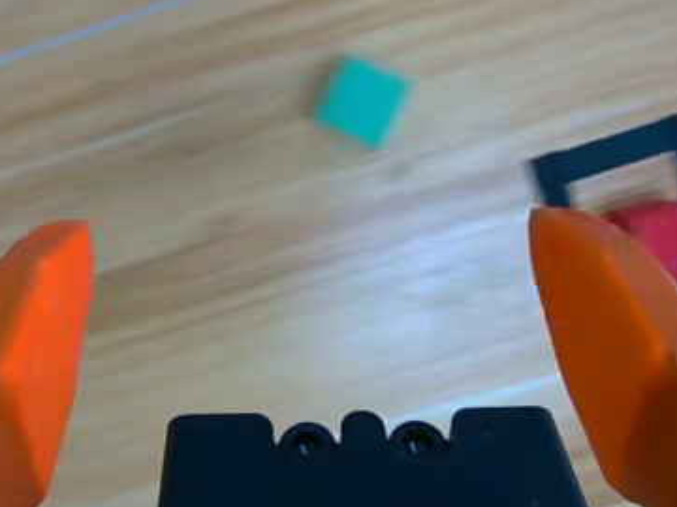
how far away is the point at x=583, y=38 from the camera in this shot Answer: 437 mm
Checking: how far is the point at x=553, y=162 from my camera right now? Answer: 448 mm
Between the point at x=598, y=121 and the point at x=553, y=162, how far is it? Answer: 35 mm
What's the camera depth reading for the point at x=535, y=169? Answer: 449 mm
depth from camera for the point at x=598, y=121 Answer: 446 mm
